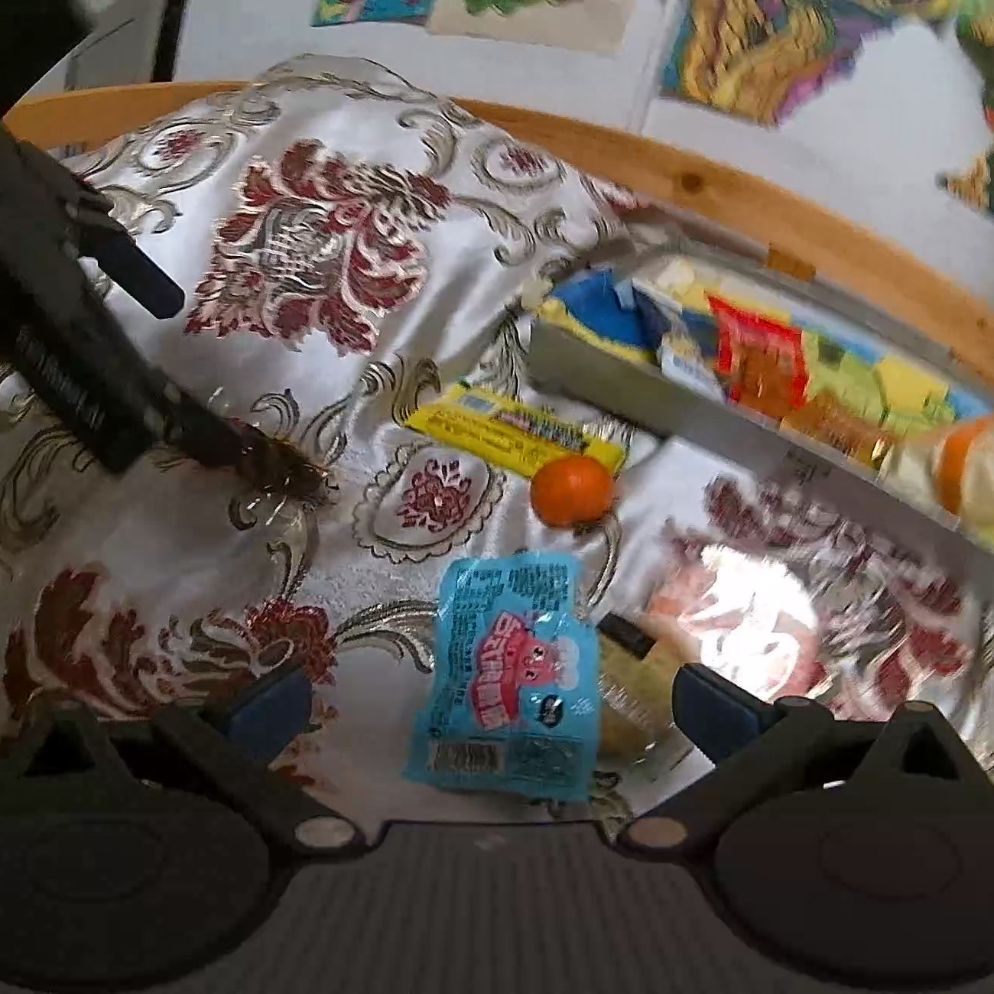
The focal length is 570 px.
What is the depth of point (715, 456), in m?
0.281
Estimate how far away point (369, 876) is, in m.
0.049
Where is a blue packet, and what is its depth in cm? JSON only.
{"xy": [509, 719], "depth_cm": 18.4}
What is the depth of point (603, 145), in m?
0.434
